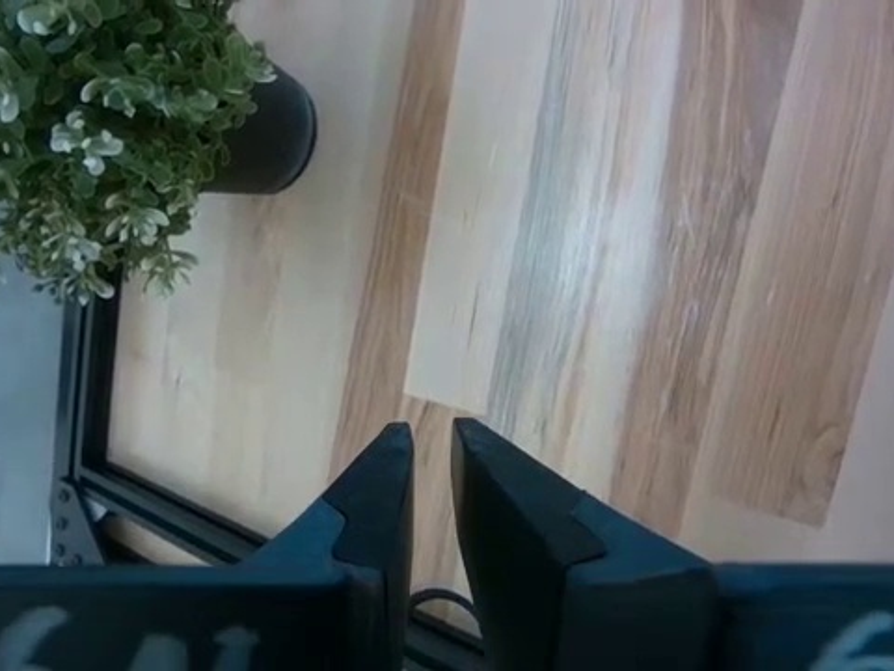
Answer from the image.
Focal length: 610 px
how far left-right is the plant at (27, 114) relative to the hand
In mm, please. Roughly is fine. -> left by 108
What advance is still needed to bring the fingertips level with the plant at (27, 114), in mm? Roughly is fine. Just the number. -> 84
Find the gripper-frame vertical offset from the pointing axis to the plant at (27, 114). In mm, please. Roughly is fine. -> up by 58
